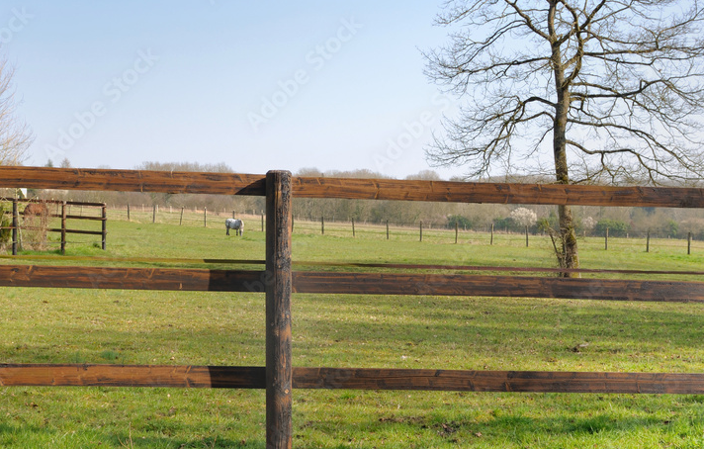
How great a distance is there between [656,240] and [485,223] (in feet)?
42.0

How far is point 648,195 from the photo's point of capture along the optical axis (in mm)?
3563

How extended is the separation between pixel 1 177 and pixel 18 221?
2214 centimetres

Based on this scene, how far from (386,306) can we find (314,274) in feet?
38.8

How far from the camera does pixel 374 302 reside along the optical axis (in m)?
15.6

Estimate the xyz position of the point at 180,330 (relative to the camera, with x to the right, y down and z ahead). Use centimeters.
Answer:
(-304, 189, 1069)

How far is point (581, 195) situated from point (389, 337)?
7212 millimetres

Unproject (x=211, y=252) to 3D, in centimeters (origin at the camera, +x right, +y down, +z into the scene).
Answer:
(-707, 144, 3049)

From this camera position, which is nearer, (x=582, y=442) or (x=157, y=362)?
(x=582, y=442)

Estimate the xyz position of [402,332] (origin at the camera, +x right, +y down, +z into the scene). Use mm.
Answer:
(930, 1980, 10931)

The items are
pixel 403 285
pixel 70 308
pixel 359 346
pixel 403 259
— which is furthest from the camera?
pixel 403 259

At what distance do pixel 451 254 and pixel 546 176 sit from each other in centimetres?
1359

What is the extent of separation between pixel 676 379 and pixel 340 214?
46053 millimetres

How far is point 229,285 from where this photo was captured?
3.32m

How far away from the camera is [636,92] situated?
22466 millimetres

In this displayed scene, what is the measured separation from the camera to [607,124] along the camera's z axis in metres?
22.7

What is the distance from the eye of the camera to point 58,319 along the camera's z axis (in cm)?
1124

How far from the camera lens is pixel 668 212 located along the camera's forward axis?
44365 mm

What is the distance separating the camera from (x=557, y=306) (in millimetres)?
15939

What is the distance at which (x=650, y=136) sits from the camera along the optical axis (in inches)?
868

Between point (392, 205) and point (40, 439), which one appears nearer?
point (40, 439)

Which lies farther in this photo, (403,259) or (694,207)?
(403,259)

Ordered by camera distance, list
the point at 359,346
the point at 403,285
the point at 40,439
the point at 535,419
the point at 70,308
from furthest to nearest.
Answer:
the point at 70,308 → the point at 359,346 → the point at 535,419 → the point at 40,439 → the point at 403,285
